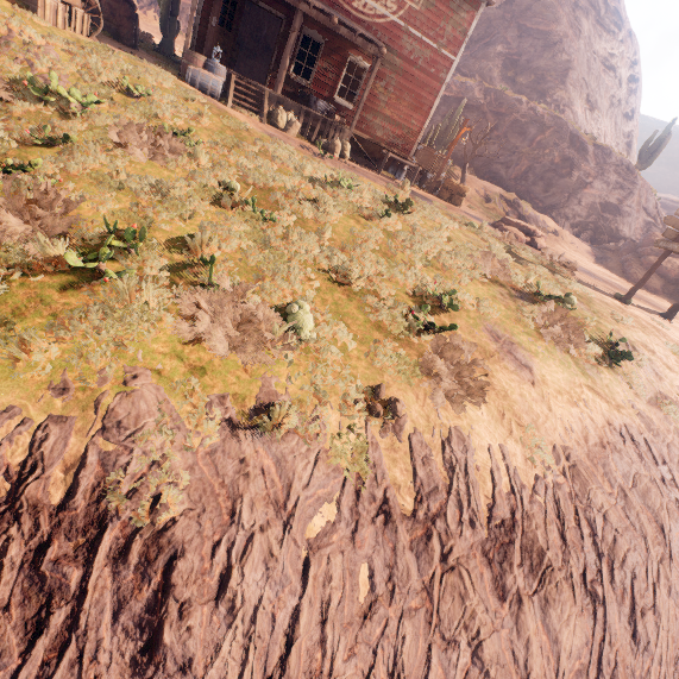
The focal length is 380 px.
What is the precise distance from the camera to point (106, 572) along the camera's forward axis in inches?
130

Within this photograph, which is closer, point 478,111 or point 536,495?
point 536,495

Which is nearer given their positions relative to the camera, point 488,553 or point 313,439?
point 313,439

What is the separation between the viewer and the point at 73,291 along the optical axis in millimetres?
4513

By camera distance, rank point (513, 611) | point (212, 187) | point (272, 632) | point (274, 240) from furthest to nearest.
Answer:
point (212, 187), point (274, 240), point (513, 611), point (272, 632)

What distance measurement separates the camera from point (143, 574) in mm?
3403

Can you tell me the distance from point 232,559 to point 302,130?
48.6ft

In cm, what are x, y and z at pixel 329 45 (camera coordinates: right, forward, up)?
(-39, 1478, 1134)

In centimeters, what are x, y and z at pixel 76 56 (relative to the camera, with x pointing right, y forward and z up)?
(-594, 844, 639)

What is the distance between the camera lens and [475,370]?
248 inches

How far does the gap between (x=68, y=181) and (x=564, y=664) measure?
10.1 m

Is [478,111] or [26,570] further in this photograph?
[478,111]

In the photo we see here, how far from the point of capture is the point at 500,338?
7895 millimetres

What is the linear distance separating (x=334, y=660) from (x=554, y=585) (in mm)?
3269

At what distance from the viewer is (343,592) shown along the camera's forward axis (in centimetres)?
410

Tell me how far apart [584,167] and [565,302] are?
2555 centimetres

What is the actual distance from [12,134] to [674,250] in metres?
17.2

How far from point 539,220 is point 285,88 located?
18153mm

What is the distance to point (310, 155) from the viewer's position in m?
11.5

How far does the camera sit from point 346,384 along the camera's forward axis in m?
5.19

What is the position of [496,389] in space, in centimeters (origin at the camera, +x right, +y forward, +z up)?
(271, 669, -87)

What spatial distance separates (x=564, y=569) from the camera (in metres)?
5.43

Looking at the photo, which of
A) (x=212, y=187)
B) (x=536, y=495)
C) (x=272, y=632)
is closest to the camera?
(x=272, y=632)
